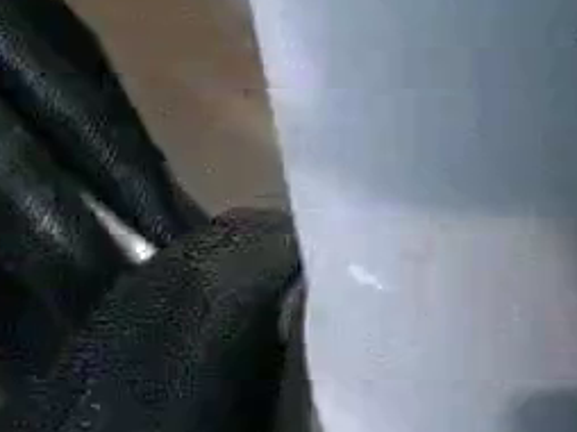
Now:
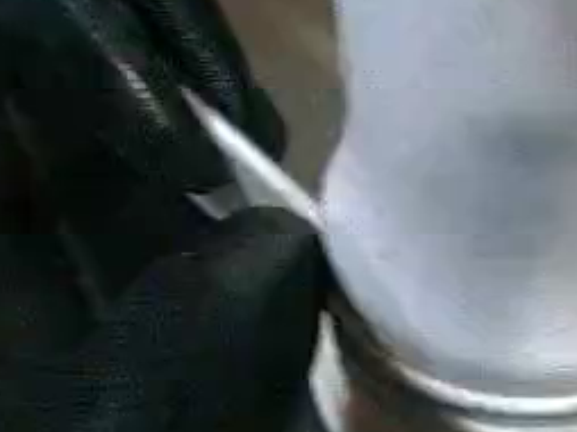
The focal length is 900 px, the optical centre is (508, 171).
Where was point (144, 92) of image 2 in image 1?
[56, 216]
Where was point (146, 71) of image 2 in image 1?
[57, 192]
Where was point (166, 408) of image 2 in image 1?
on the gripper
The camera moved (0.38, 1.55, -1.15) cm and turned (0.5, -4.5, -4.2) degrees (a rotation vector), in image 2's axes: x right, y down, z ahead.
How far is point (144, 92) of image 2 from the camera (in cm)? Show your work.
Match in image 1: (56, 216)
Lens distortion: small
With the camera's turn undone = (56, 216) rotated by (-0.5, 4.5, 4.2) degrees = (139, 193)
Parallax in y = 193 - 92 = 101 px
Pixels from centre = 193 - 171 = 22 px
Depth = (focal length × move down - pixels from centre × move ahead) / parallax = (900 × 1.55 - 22 × (-1.15)) / 101 = (1395 - (-25.3)) / 101 = 1420.3 / 101 = 14.1 cm
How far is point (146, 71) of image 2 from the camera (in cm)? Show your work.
Match in image 1: (57, 192)
Lens distortion: small
With the camera's turn undone = (57, 192) rotated by (-0.5, 4.5, 4.2) degrees = (142, 170)
Parallax in y = 170 - 71 = 99 px
Pixels from centre = 170 - 171 = -1 px
Depth = (focal length × move down - pixels from centre × move ahead) / parallax = (900 × 1.55 - (-1) × (-1.15)) / 99 = (1395 - 1.15) / 99 = 1393.85 / 99 = 14.1 cm
